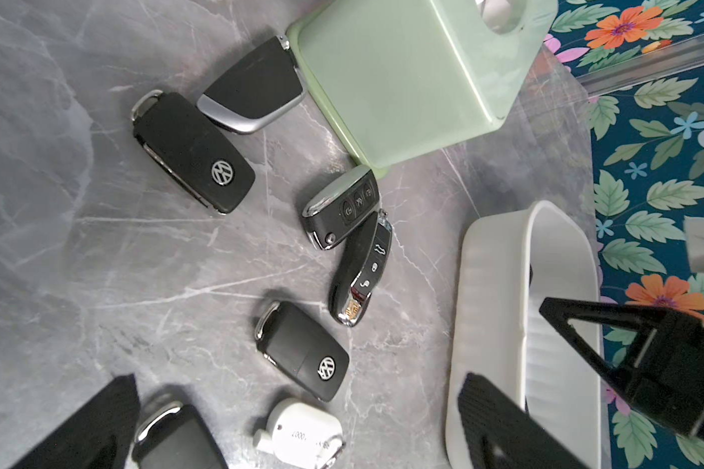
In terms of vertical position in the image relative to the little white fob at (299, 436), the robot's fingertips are further up.
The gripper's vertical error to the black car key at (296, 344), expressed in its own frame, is 0.069 m down.
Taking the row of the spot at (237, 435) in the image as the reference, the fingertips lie above it.
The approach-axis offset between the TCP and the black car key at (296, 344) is 0.076 m.
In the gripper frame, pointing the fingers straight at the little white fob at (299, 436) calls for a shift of 0.003 m to the left and 0.111 m down.
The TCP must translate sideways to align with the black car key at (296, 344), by 0.005 m to the left.
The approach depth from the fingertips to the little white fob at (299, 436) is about 0.053 m.
